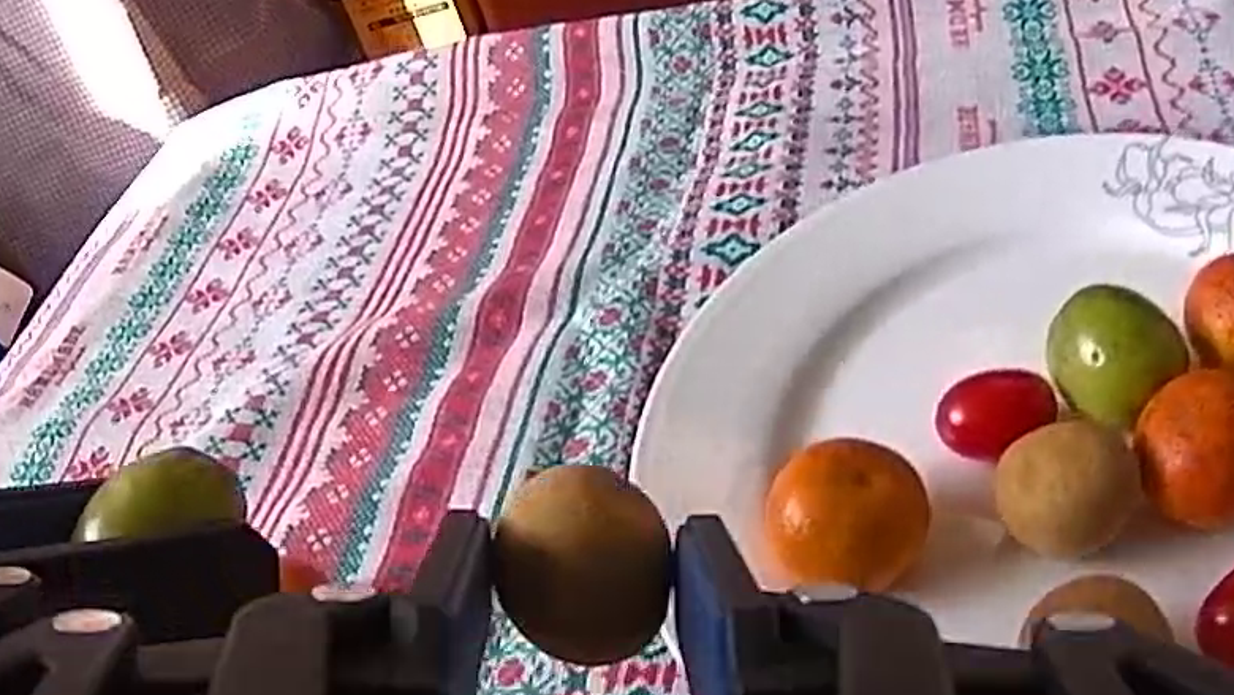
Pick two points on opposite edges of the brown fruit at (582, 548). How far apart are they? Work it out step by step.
Actual span ≈ 2.4 cm
Endpoints: (582, 464), (582, 667)
Span in pixels = 667 − 464 = 203 px
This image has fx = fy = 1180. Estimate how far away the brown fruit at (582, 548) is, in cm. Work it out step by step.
Distance = focal length × actual span ÷ span in pixels = 1180 × 2.4 ÷ 203 = 14.0 cm
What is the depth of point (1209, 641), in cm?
18.5
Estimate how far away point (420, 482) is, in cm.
30.3
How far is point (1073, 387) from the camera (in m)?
0.238
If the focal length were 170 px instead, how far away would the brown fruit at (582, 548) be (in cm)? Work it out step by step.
Distance = focal length × actual span ÷ span in pixels = 170 × 2.4 ÷ 203 = 2.0 cm
